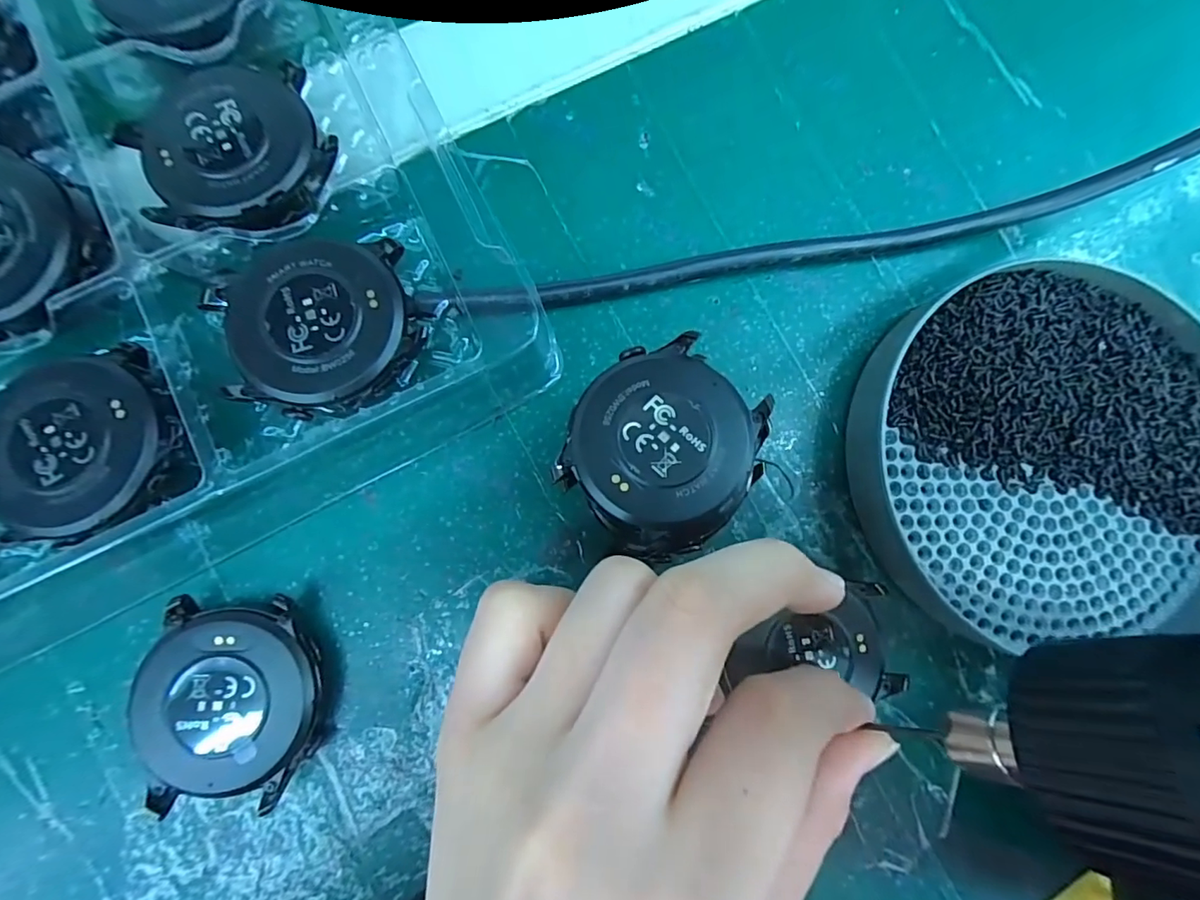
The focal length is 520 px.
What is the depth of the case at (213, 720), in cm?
13.3
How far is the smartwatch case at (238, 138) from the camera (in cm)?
13.9
